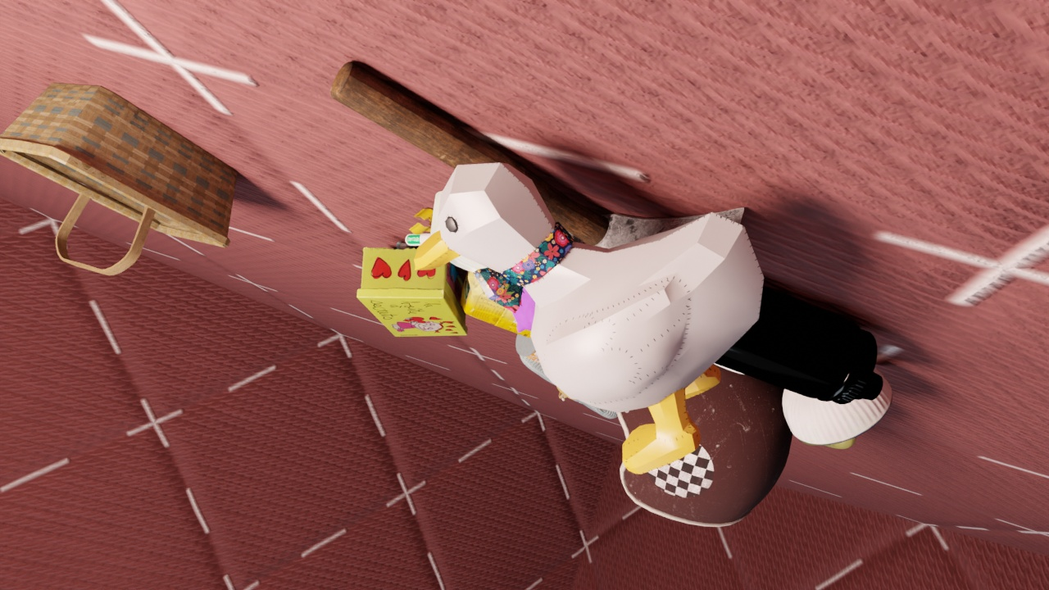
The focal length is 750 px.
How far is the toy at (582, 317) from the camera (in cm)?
56.1
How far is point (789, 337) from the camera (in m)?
0.690
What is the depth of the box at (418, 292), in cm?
108.9
